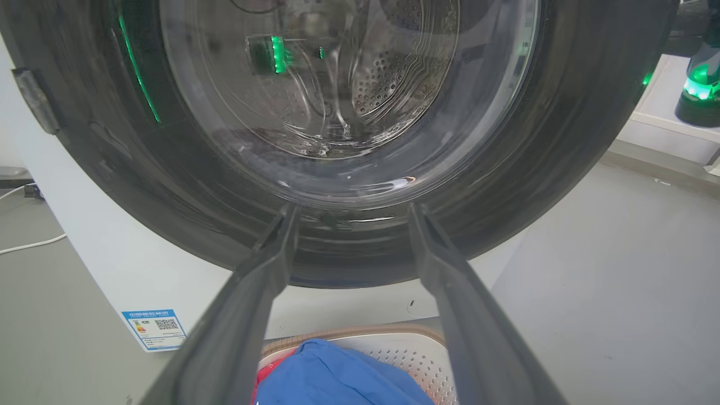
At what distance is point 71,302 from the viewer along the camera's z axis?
0.528 m

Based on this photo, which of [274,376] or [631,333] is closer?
[274,376]

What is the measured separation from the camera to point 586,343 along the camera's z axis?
0.554 meters

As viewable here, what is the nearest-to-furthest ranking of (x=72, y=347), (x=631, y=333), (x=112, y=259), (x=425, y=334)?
(x=112, y=259) < (x=425, y=334) < (x=72, y=347) < (x=631, y=333)

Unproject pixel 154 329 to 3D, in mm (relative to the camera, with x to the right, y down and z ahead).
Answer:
(-305, 204, 407)

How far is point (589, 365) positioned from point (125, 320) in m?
0.815

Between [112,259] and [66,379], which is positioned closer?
[112,259]

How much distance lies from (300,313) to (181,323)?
0.176m

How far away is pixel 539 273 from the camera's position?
2.314ft

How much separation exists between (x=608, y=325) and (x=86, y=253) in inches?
37.47

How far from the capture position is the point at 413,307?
501 millimetres

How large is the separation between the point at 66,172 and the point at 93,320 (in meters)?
0.426

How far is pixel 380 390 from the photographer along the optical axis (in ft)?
1.101

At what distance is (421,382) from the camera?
0.414m

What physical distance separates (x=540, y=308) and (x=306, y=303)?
0.540 m

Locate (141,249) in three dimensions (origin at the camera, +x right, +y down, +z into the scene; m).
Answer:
(-0.253, 0.065, 0.318)

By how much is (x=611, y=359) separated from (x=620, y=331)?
9.4 cm

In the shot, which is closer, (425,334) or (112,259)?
(112,259)

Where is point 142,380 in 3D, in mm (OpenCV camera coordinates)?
(-349, 304, 431)

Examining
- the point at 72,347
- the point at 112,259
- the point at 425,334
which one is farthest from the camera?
the point at 72,347

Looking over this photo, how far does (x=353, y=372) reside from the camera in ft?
1.119

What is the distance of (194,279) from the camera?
0.359m

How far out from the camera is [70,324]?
0.493 m
